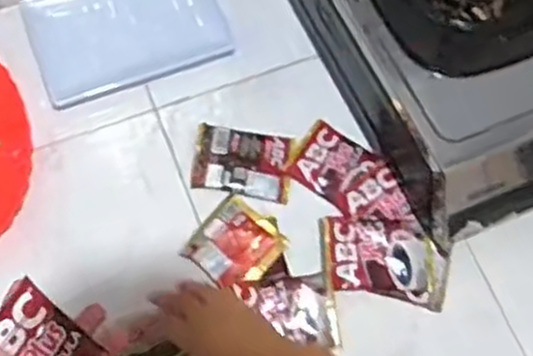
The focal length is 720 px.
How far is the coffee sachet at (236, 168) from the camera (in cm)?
76.5
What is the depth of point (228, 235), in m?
0.725
